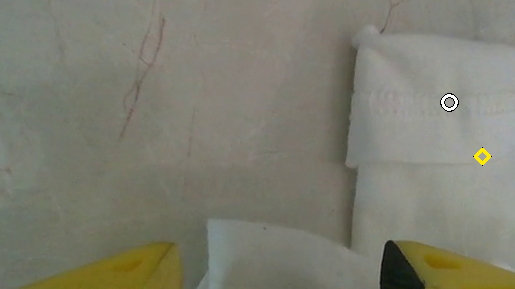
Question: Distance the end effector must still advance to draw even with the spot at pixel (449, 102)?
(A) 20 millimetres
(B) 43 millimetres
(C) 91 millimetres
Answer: (B) 43 millimetres

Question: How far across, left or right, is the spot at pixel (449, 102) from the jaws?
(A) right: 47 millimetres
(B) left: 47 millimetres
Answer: (A) right: 47 millimetres

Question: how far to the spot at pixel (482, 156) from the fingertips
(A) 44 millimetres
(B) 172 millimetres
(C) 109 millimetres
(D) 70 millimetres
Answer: (D) 70 millimetres

